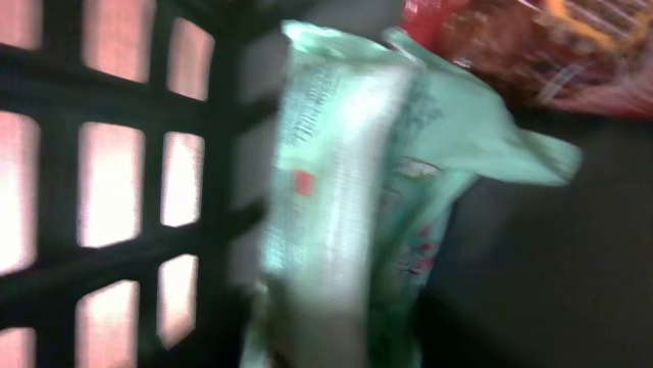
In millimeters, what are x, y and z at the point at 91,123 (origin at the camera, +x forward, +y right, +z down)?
(66, -48, -12)

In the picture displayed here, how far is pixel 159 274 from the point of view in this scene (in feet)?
0.28

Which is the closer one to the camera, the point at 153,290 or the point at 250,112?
the point at 153,290

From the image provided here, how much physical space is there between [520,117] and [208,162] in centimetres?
9.2

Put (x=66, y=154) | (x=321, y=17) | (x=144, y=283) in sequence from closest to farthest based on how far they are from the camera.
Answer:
(x=66, y=154)
(x=144, y=283)
(x=321, y=17)

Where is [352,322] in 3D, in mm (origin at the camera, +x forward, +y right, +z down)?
(72, 5, 30)

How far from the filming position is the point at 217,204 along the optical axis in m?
0.11

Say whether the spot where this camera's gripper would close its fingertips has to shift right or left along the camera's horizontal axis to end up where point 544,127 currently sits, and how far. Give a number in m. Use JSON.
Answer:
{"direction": "right", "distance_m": 0.062}

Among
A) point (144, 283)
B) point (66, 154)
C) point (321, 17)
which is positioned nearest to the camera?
point (66, 154)

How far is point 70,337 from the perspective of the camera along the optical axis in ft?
0.21

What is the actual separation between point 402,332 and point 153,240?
2.64 inches

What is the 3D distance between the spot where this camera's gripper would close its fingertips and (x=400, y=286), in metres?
0.02

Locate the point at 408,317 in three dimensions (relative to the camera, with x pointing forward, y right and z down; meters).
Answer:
(0.084, 0.020, 0.034)

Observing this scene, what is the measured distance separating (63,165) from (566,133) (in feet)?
0.40

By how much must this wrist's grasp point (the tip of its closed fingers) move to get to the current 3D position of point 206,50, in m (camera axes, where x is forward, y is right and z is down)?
(0.001, -0.035, -0.073)

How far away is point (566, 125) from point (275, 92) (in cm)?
8.7

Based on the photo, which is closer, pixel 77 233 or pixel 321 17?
pixel 77 233

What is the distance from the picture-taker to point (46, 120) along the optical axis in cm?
5.8

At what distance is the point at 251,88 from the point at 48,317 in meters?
0.08

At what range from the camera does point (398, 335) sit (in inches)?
3.25

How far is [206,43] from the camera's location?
0.10 m

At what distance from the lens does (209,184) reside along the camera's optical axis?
0.336ft

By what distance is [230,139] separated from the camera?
0.352 ft

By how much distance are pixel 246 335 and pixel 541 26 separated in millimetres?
105

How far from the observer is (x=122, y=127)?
73 millimetres

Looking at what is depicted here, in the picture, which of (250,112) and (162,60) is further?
(250,112)
